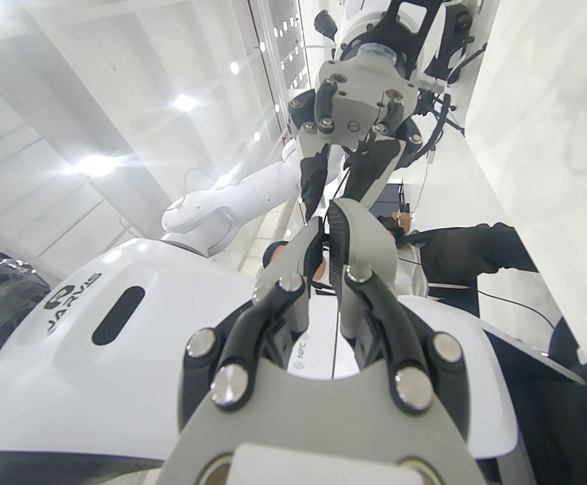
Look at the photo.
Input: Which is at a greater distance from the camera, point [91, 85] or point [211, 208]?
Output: point [91, 85]
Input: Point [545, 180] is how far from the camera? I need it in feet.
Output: 0.7 ft
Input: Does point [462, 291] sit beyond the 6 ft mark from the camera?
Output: no
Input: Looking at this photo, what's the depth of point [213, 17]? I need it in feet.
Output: 13.7 ft
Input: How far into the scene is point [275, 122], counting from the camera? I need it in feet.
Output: 19.5 ft
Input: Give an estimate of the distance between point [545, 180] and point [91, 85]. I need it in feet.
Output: 15.9 ft
